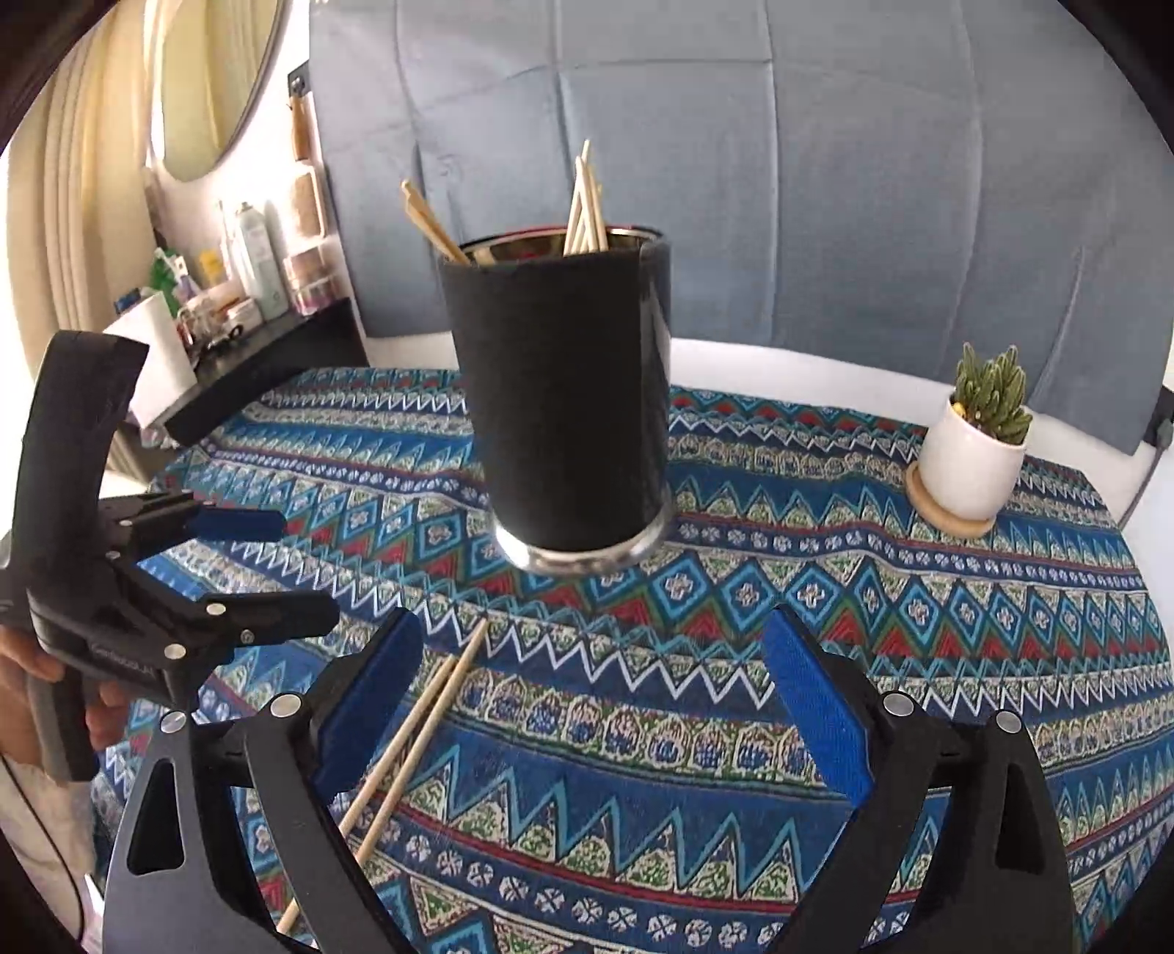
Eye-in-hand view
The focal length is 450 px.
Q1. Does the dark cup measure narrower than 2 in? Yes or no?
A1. no

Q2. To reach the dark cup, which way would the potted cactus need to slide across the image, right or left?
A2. left

